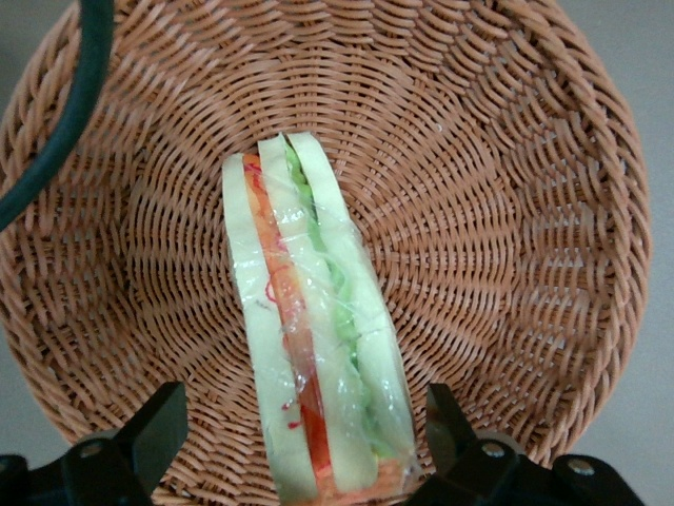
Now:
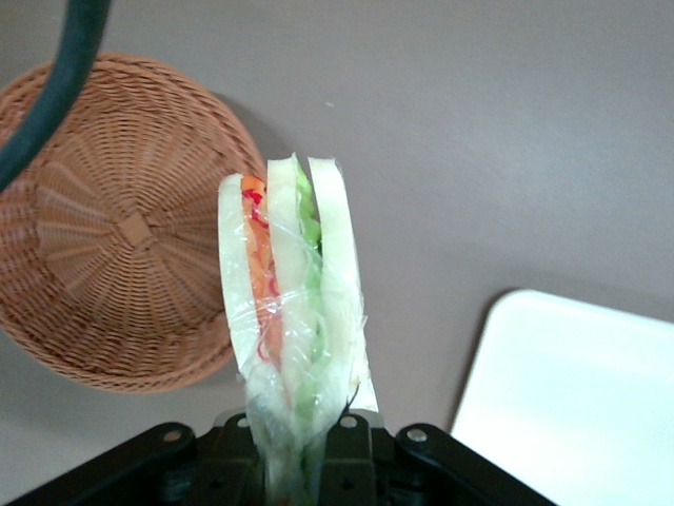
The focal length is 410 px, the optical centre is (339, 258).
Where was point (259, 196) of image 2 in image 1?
moved
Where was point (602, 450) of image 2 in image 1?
out of view
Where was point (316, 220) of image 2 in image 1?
moved
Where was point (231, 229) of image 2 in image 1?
moved
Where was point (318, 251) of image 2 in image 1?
moved
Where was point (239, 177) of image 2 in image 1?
moved
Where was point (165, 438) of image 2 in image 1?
on the gripper
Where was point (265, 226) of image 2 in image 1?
moved
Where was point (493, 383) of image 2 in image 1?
out of view
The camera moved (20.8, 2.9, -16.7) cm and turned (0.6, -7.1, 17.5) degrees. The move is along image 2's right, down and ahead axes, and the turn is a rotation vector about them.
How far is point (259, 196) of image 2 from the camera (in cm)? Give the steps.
Match in image 1: it moved, so can't triangulate
Depth ~ 14.4 cm
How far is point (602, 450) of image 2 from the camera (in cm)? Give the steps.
Match in image 1: out of view, so can't triangulate
Depth ~ 40.1 cm
